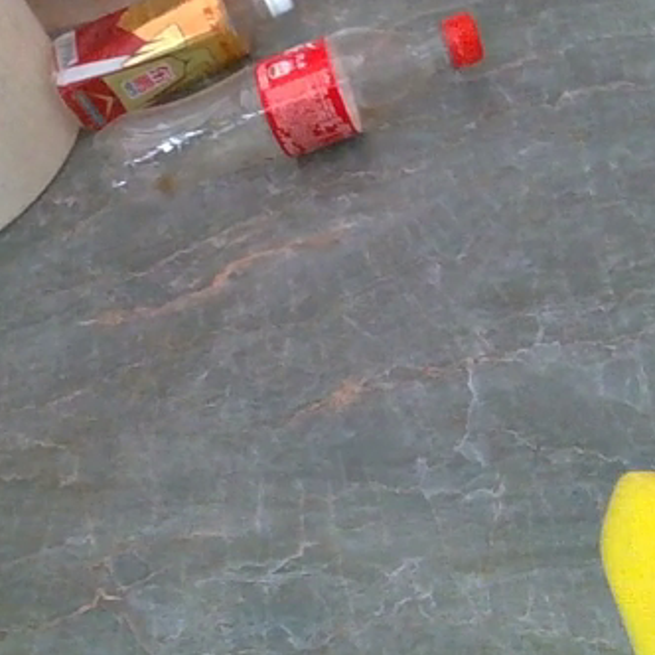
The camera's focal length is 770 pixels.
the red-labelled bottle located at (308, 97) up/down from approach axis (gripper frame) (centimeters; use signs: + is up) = -5.9
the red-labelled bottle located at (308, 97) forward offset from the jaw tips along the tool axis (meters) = 0.359
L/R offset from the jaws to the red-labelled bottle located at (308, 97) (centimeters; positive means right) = 5.2
